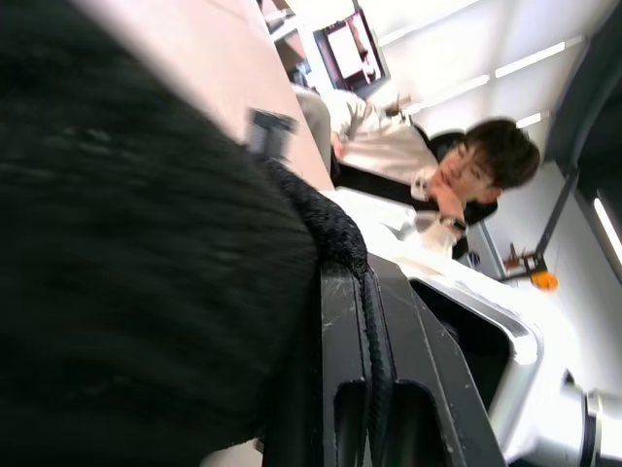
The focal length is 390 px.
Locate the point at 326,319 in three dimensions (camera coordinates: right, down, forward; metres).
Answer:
(0.002, 0.014, 0.063)

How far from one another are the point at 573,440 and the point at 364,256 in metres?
0.22

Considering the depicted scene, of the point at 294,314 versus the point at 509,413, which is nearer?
the point at 294,314

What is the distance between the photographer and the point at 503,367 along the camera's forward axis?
0.364 feet

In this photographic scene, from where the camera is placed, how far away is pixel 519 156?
933 millimetres

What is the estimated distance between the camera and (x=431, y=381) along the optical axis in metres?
0.06

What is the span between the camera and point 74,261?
63 mm

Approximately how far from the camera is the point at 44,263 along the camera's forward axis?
0.199 ft

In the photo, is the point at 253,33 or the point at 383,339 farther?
the point at 253,33

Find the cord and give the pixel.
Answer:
(335, 231)

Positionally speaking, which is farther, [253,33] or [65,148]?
[253,33]

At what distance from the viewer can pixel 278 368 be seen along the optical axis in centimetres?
6.7

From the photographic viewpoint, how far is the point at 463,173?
96.2cm

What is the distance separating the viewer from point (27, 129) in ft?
0.21

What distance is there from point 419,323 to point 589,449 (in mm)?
217

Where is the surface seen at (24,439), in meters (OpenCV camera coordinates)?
(-0.043, 0.031, 0.057)

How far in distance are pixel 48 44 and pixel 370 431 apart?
0.09 metres

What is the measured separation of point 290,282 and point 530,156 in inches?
40.93
